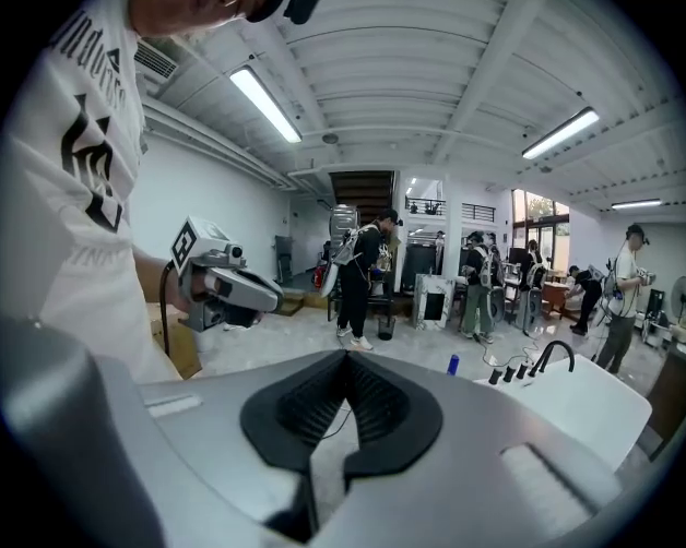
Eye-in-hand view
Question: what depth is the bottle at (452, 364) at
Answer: 58.3 centimeters

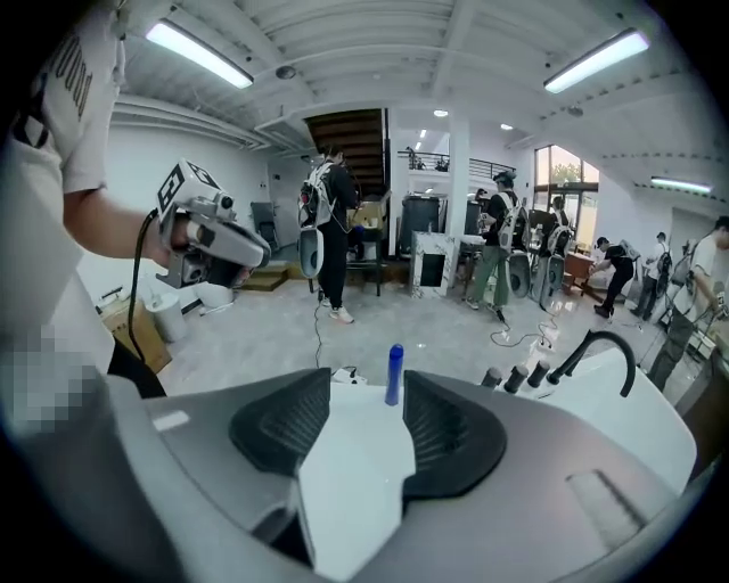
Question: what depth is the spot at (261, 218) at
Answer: 297.7 centimeters

